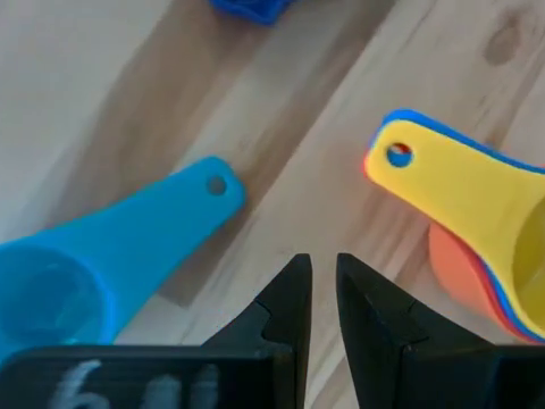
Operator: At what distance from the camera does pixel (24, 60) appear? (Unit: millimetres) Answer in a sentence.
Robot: The depth of pixel (24, 60) is 169mm.
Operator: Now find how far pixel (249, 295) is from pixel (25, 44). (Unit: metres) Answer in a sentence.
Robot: The direct distance between pixel (25, 44) and pixel (249, 295) works out to 0.155m.
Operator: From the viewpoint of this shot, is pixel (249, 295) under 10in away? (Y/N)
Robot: Y.
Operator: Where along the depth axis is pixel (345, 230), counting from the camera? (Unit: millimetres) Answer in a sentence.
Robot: Pixel (345, 230) is at a depth of 199mm.
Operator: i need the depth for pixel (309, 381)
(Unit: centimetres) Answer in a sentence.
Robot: The camera sees pixel (309, 381) at a depth of 20.3cm.
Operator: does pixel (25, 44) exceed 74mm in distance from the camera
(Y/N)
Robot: Y.
